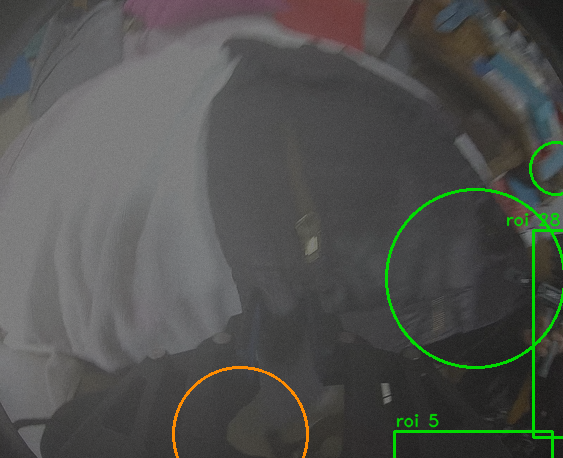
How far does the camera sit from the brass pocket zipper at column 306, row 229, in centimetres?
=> 14.9 centimeters.
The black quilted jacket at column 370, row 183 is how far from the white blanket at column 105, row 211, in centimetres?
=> 22.0 centimeters.
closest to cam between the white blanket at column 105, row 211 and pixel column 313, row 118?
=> The white blanket at column 105, row 211.
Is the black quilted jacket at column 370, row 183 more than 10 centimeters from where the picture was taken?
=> Yes.
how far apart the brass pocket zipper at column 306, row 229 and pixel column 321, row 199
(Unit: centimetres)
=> 2.9 centimeters.
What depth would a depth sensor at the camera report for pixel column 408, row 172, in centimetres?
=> 19.1 centimeters.
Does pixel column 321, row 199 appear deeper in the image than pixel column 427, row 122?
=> No.
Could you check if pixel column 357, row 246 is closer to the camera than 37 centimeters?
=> Yes.
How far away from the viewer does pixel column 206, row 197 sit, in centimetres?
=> 14.5 centimeters.
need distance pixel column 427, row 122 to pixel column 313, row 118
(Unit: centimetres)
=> 23.5 centimeters.
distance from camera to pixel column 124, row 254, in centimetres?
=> 12.3 centimeters.
